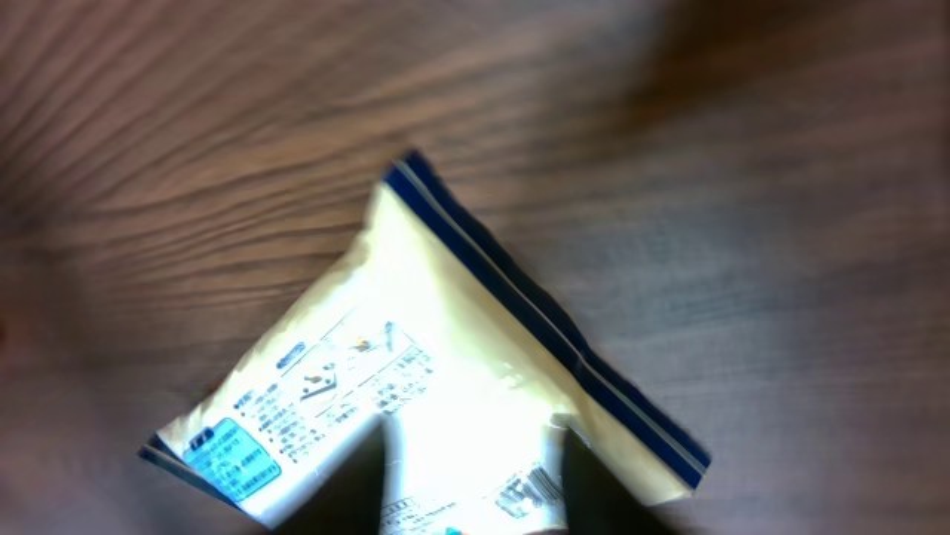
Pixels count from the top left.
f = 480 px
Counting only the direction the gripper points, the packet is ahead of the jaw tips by 2.3 in.
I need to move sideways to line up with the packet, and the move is 0.6 in to the left.
